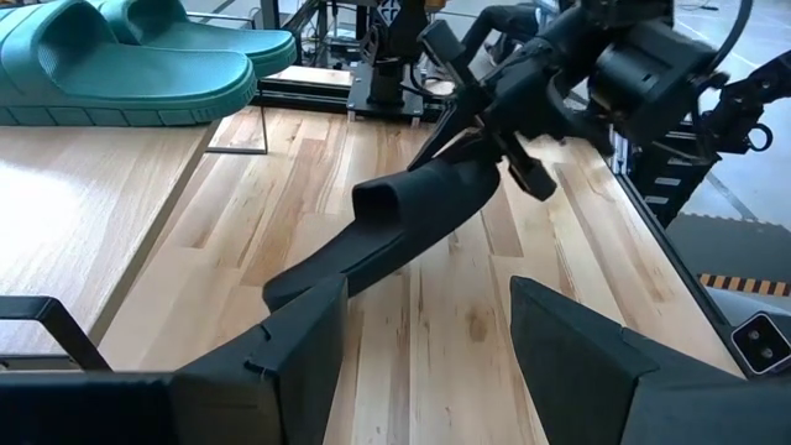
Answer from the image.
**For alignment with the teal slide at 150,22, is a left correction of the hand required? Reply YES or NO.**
YES

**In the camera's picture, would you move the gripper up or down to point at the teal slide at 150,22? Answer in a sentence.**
It has to go up to point at the teal slide at 150,22.

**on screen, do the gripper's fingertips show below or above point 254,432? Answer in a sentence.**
The gripper's fingertips appear above point 254,432 in the image.

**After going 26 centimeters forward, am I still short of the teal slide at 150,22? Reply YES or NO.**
YES

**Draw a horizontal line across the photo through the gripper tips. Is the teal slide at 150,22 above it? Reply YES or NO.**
YES.

